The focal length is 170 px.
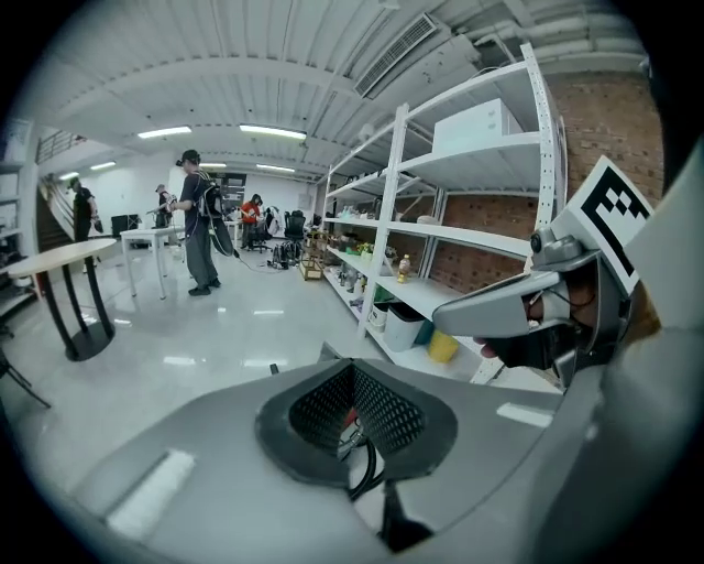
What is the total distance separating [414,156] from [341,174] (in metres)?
1.507

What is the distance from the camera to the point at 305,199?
5.753 metres

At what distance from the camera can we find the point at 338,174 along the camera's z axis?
2.662 m

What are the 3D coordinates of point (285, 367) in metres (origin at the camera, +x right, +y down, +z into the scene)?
(-0.438, 0.592, 0.987)

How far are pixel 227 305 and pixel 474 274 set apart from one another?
2328 millimetres

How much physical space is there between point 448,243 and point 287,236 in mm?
4271

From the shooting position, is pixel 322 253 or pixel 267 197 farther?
pixel 267 197

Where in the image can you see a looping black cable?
(372, 464)

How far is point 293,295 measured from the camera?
2.012 metres

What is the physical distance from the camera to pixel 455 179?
0.932 meters

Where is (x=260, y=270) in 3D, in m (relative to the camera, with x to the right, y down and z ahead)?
(-1.589, -0.143, 2.687)

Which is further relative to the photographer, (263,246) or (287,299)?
(263,246)

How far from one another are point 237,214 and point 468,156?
473.6 cm

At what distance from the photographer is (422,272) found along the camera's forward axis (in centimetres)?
153.8

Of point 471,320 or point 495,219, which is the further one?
point 495,219

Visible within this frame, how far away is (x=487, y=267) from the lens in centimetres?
104.0

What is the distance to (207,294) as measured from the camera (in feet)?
5.226

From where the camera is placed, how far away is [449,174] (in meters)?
0.895
